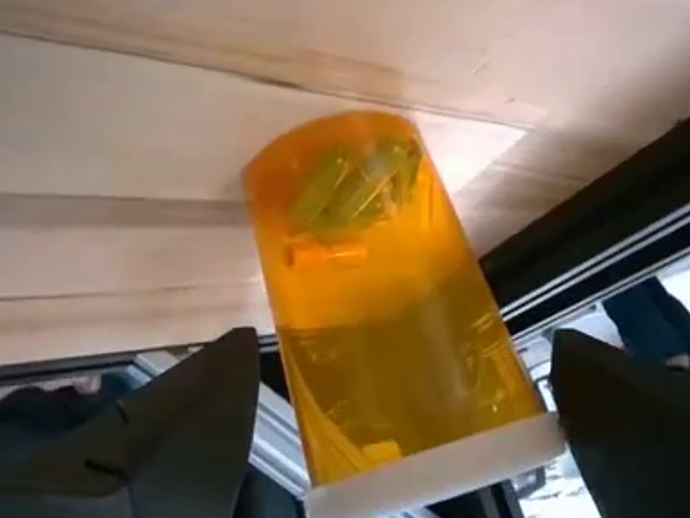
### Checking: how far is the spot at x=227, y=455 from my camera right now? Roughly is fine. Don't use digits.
Eighty-seven millimetres

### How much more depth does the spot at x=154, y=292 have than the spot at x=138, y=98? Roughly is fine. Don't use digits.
Seventy-four millimetres

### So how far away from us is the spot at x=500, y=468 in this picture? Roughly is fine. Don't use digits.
Eighty-eight millimetres

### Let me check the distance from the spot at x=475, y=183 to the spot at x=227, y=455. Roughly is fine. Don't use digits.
One hundred three millimetres

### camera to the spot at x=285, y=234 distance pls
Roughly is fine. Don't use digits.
One hundred seven millimetres

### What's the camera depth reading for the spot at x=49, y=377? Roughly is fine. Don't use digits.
One hundred eighty-three millimetres

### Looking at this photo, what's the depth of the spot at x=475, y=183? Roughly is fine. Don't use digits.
One hundred sixty millimetres

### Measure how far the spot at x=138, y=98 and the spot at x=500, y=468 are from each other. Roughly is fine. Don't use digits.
Eighty-one millimetres

